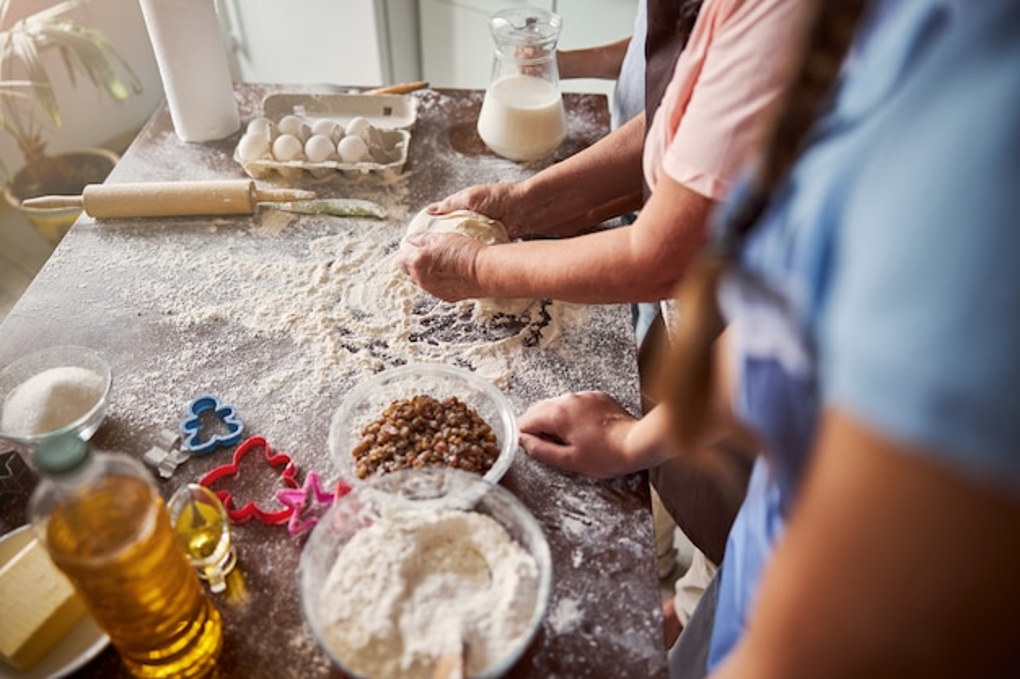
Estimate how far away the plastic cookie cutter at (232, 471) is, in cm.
92.0
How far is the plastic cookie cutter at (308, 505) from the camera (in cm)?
89.2
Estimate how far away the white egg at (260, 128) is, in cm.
147.1
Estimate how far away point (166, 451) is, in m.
0.943
